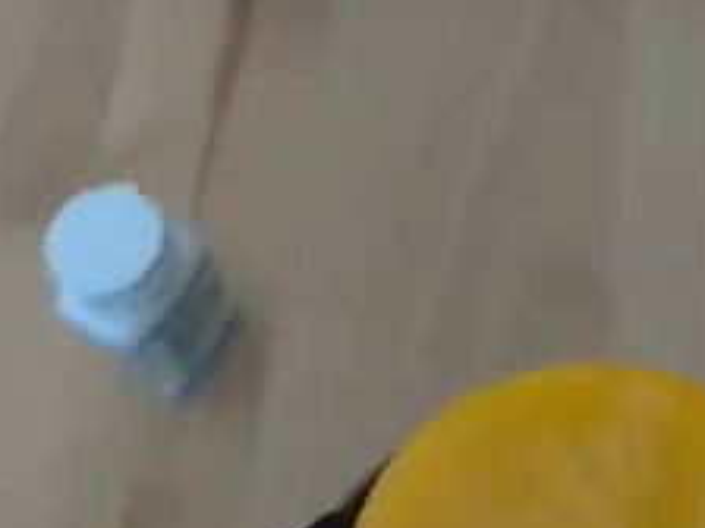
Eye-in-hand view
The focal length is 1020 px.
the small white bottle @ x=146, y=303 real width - 52 millimetres
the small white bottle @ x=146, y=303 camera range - 347 millimetres
